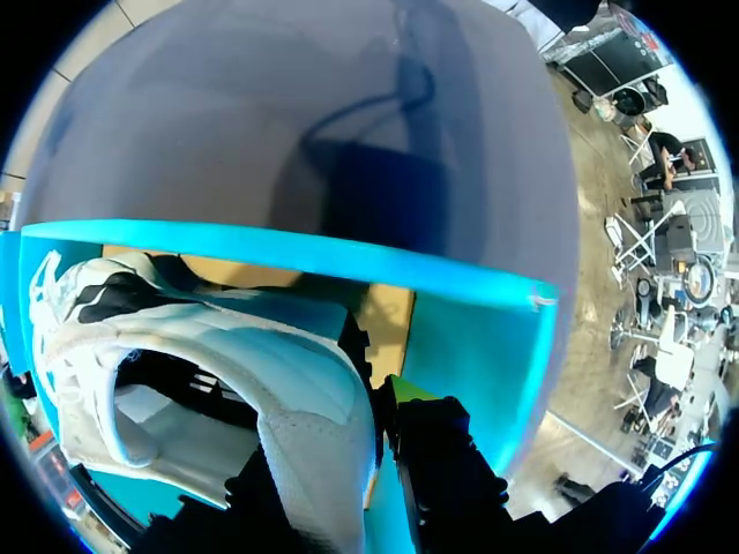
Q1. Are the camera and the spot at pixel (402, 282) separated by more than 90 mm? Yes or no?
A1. No

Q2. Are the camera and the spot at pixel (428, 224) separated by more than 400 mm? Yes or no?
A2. No

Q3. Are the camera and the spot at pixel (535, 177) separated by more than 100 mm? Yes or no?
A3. Yes

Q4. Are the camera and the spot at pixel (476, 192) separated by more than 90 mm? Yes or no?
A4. Yes

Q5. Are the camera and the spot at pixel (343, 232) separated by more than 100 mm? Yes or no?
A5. Yes

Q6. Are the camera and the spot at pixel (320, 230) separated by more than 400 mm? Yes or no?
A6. No

